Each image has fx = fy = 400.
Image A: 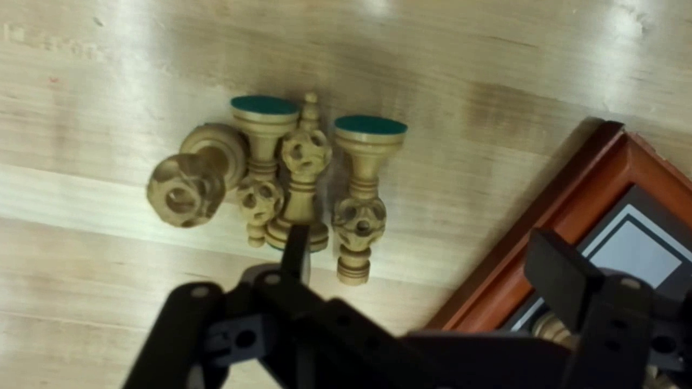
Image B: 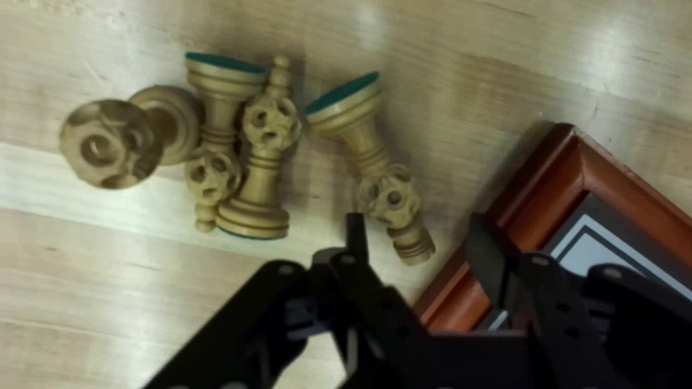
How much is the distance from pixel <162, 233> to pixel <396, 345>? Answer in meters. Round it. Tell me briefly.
~0.13 m
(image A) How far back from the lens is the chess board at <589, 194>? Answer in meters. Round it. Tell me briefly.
It's roughly 0.18 m from the lens.
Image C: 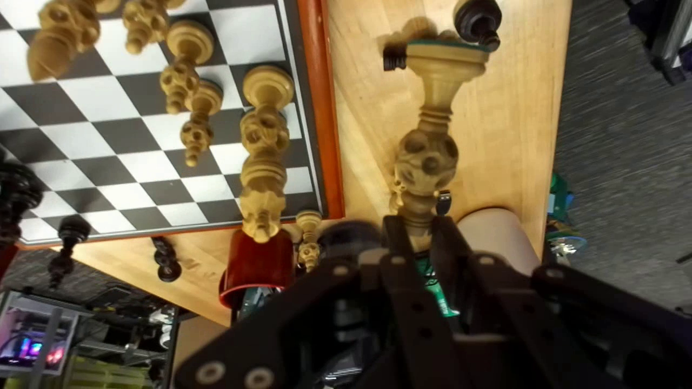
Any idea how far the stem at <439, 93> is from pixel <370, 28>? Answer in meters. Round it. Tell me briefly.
My estimate is 0.16 m.
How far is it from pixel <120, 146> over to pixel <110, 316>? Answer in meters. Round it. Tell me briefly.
Roughly 3.20 m.
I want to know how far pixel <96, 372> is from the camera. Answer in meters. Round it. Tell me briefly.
I'd estimate 3.02 m.
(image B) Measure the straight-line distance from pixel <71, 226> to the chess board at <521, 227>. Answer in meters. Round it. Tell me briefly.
The distance is about 0.19 m.
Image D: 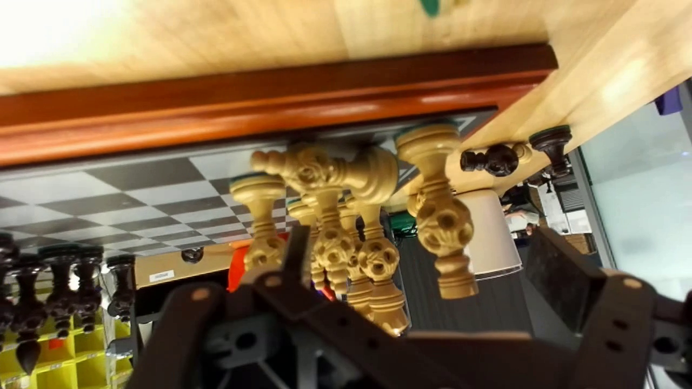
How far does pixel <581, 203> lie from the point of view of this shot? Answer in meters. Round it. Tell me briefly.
Roughly 4.70 m from the viewpoint.
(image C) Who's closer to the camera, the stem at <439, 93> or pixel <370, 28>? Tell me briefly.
That's the stem at <439, 93>.
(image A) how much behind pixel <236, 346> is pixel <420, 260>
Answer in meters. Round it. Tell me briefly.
Pixel <420, 260> is farther by 0.09 m.
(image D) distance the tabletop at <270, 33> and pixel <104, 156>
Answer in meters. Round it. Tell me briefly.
About 0.08 m, straight-line.
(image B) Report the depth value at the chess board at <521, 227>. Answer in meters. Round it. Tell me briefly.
0.17 m, roughly.
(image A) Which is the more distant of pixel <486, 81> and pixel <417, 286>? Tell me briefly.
Pixel <417, 286> is farther.
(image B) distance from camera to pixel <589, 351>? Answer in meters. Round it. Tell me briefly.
Somewhere near 0.08 m.
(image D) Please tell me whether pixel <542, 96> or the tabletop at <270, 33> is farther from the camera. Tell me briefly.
pixel <542, 96>
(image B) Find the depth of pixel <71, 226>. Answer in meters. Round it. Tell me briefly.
About 0.17 m.
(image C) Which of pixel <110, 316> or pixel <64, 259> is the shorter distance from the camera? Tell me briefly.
Pixel <64, 259> is nearer the lens.
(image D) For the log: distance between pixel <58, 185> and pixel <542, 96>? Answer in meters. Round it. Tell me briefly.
roughly 0.25 m
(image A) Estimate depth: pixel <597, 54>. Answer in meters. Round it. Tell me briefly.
The camera is 0.18 m from pixel <597, 54>.
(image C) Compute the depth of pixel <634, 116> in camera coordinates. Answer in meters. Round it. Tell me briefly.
It's roughly 1.96 m from the lens.
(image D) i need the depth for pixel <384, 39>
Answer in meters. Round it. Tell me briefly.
I'd estimate 0.14 m.
